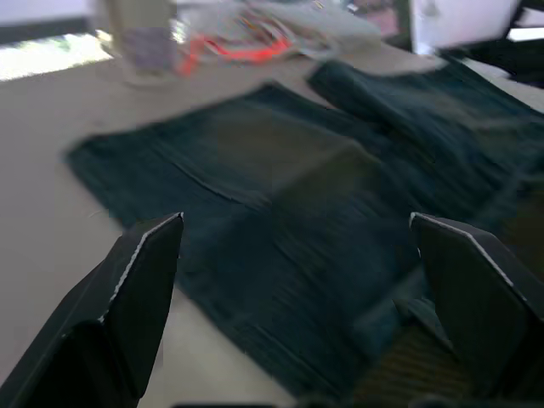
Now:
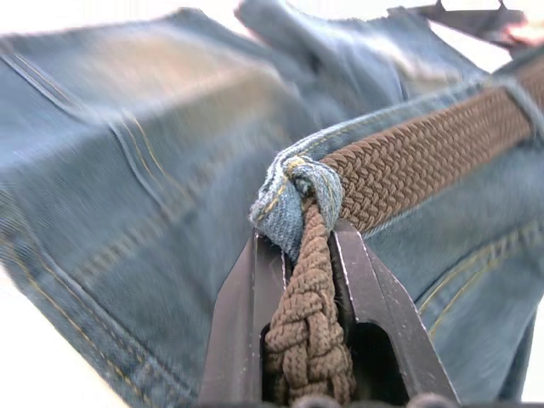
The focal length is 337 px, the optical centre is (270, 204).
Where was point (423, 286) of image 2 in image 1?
hidden
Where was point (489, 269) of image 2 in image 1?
hidden
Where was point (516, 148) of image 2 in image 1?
out of view
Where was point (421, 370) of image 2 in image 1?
on the gripper
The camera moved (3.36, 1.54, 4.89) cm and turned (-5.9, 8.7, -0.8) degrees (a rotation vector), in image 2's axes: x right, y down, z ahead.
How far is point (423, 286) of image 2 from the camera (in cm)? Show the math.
Match in image 1: hidden, so can't triangulate
Depth by eye: about 12.5 cm
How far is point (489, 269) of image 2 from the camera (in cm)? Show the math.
Match in image 1: hidden, so can't triangulate
Depth by eye: about 14.1 cm
